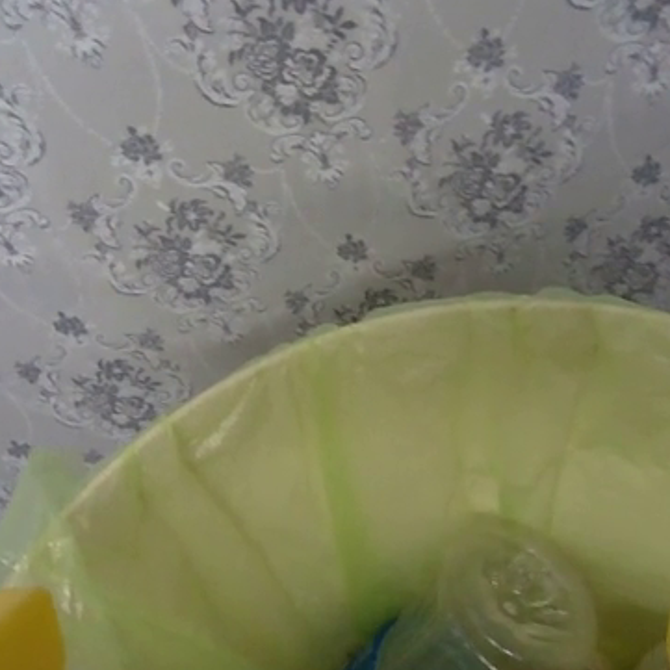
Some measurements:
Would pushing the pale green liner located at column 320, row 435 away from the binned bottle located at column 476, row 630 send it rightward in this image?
No.
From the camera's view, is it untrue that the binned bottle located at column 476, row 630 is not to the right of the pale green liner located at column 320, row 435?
Yes.
